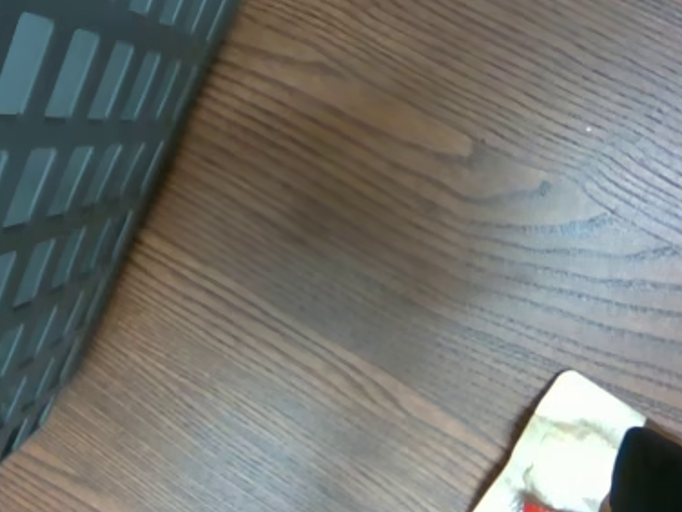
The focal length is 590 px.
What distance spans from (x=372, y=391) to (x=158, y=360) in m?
0.123

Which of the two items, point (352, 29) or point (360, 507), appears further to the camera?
point (360, 507)

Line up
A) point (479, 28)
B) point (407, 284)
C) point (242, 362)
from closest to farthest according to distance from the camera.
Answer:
point (479, 28)
point (407, 284)
point (242, 362)

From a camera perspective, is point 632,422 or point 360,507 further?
point 360,507

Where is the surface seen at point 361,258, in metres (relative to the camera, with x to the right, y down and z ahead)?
(0.010, 0.001, 0.302)

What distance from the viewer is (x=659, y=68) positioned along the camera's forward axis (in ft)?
0.873

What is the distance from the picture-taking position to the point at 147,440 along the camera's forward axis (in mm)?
341

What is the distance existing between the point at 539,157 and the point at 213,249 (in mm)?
170

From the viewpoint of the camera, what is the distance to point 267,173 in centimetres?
30.3

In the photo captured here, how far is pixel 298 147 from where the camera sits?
0.298 m

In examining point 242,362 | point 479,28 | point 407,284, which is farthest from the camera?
point 242,362

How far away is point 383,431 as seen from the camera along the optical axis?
0.314m

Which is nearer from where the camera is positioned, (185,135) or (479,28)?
(479,28)

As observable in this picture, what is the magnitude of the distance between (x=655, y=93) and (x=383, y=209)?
0.425 feet

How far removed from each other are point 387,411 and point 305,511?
0.078m

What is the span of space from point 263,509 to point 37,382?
0.150m

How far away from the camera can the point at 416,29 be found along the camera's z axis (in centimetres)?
28.0

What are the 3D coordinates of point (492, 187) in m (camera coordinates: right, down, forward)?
(0.071, -0.032, 0.286)

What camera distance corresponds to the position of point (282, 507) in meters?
0.333

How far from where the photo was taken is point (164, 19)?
20.5 cm

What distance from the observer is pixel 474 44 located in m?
0.277

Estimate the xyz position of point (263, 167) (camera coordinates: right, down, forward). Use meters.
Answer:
(-0.040, -0.045, 0.303)

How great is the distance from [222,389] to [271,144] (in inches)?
5.43
